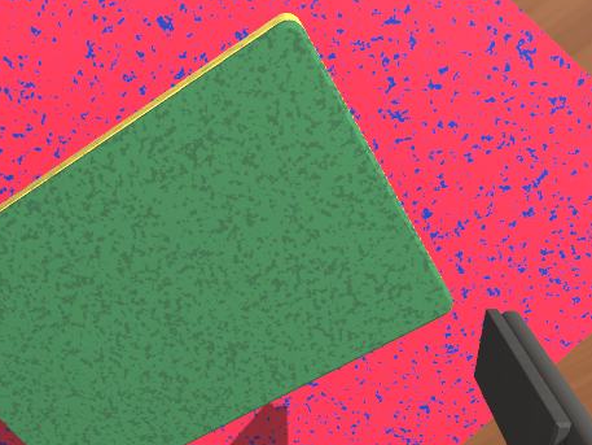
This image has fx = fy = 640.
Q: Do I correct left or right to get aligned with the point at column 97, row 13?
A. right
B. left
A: B
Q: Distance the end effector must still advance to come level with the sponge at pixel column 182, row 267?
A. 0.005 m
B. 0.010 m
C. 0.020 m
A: C
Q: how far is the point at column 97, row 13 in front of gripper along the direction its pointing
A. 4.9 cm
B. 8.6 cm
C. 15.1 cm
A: A
